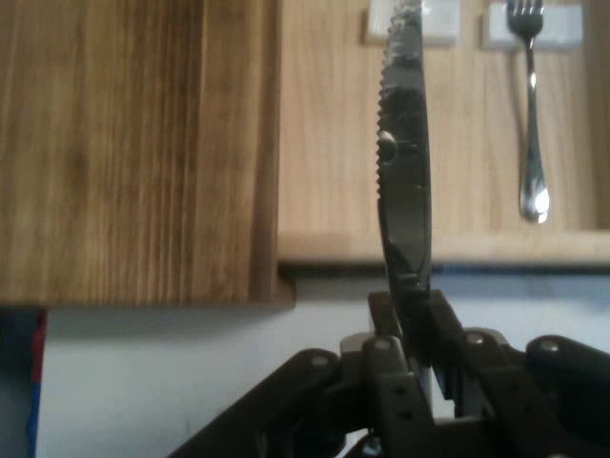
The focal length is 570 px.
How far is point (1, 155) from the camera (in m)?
0.362
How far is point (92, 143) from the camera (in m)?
0.360
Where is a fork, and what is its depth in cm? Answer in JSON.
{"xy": [526, 21], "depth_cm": 45.3}
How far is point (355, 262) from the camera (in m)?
0.384
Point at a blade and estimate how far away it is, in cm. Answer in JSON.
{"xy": [403, 161], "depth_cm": 17.4}
